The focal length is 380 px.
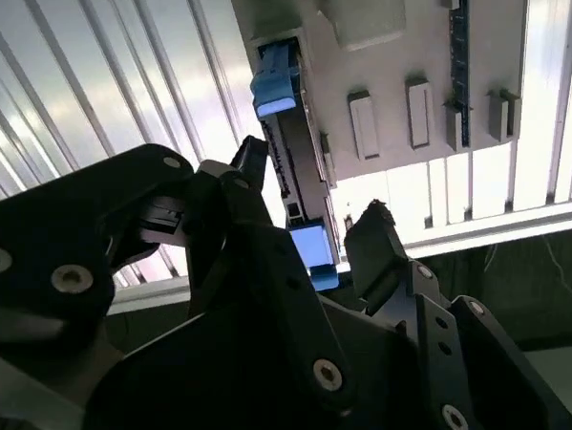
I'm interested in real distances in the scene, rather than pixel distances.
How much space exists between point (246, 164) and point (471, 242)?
1.117 feet

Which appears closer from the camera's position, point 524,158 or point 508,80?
point 508,80

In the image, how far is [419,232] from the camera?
0.393 metres

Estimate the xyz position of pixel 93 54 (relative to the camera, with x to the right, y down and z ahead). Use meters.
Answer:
(-0.155, -0.129, 0.303)

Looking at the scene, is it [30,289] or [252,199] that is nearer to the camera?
[30,289]

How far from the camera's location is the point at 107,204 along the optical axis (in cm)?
8.0

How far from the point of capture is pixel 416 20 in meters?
0.279

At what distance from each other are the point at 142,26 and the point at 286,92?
0.647ft

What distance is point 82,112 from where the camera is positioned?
32.9cm

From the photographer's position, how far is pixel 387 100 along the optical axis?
0.311 meters

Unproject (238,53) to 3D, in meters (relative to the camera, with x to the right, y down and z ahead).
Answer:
(-0.038, -0.129, 0.300)

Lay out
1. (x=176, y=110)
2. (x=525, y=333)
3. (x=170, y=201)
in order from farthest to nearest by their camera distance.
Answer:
(x=525, y=333) → (x=176, y=110) → (x=170, y=201)

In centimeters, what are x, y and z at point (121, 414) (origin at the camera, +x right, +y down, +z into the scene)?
(-2.3, 2.8, 5.4)

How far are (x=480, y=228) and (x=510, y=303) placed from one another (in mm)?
1416

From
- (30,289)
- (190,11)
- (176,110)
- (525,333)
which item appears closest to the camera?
(30,289)

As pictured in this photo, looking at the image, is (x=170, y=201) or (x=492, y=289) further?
(x=492, y=289)

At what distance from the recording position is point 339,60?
0.968 ft

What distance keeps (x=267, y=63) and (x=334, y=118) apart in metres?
0.120

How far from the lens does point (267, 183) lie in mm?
366

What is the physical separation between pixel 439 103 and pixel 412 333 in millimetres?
270

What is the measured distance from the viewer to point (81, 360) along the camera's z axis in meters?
0.061

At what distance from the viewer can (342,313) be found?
0.087 m

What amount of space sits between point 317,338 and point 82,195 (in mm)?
56
